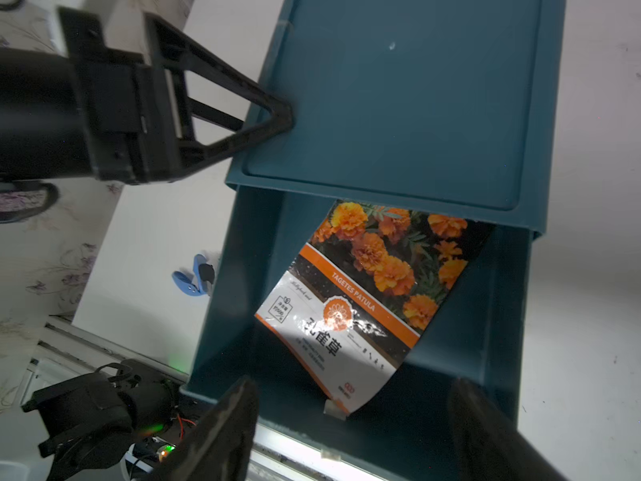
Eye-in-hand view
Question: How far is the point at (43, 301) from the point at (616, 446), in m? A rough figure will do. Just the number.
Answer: 0.85

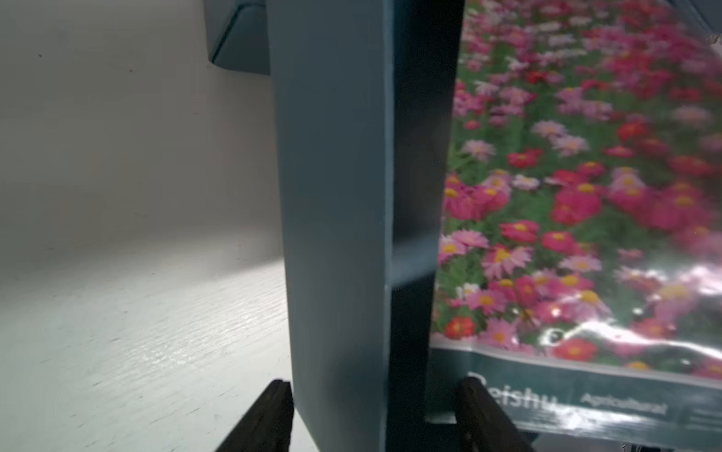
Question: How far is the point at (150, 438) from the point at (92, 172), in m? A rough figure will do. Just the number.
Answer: 0.13

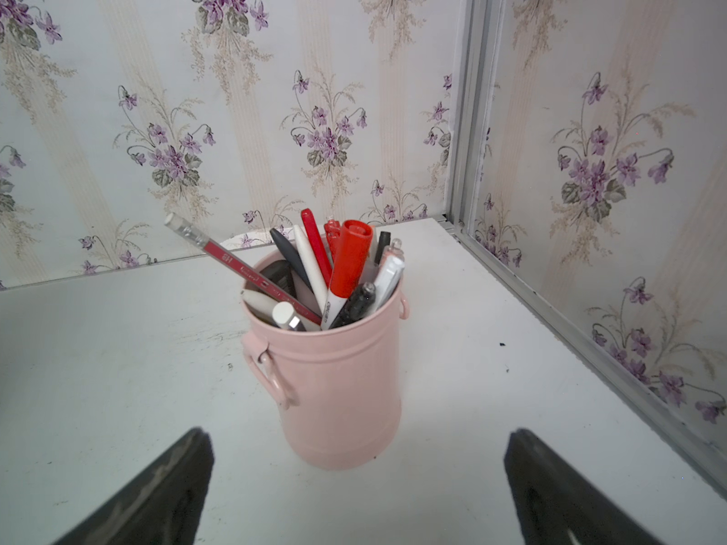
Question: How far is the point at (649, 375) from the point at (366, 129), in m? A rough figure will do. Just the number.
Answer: 0.43

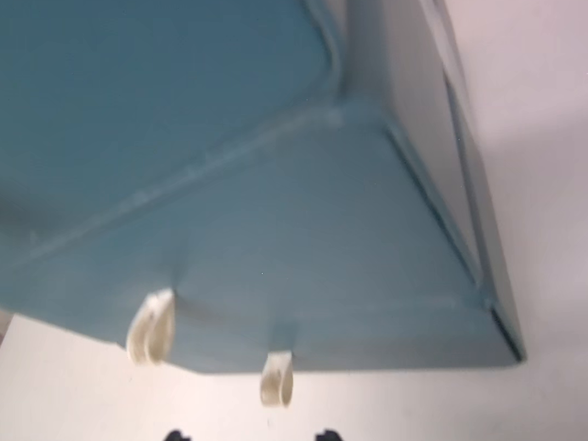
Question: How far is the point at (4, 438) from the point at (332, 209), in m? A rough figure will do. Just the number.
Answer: 0.49

